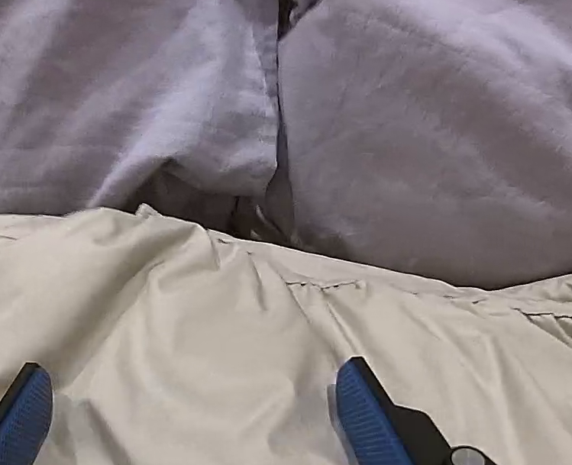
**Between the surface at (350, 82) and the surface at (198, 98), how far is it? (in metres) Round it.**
0.08 metres or so.

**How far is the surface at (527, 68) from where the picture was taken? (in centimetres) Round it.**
It's roughly 19 centimetres from the lens.

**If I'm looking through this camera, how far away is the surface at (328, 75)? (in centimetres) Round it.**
Maybe 22 centimetres.

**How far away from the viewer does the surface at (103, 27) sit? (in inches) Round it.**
Its depth is about 9 inches.

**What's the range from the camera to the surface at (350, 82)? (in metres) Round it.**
Depth: 0.21 metres.

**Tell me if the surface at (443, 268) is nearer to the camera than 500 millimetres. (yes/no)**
Yes

